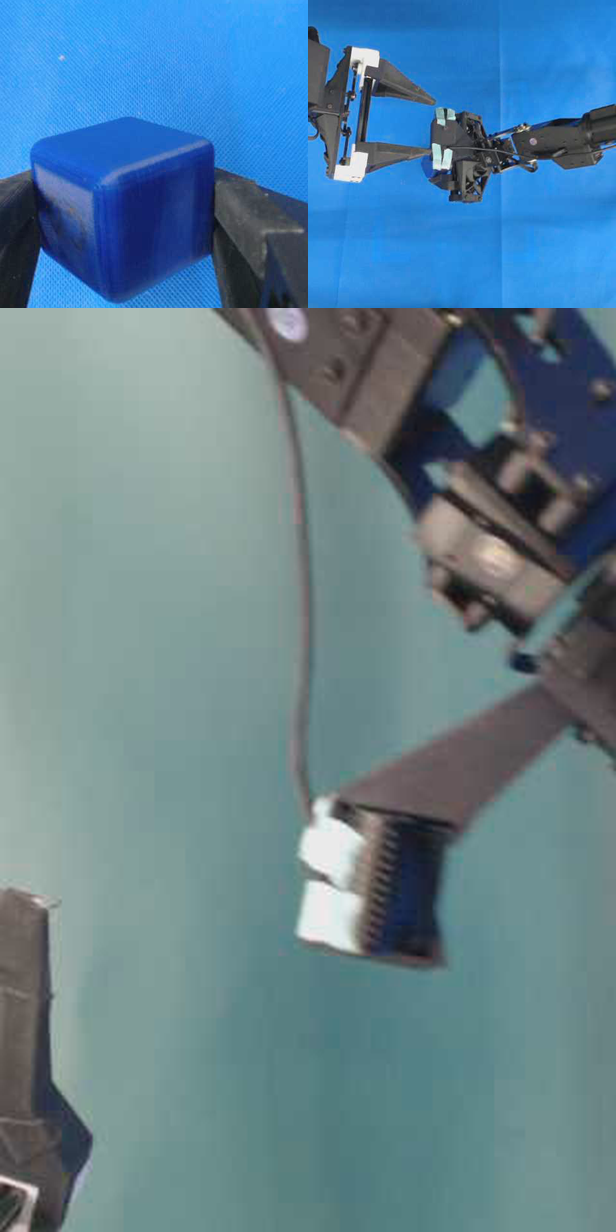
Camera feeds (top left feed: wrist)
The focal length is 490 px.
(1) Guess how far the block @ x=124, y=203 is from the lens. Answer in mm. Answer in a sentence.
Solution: The camera sees the block @ x=124, y=203 at a depth of 114 mm.
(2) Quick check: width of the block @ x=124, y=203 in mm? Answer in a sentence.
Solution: A grasp on the block @ x=124, y=203 requires a jaw opening of about 49 mm.
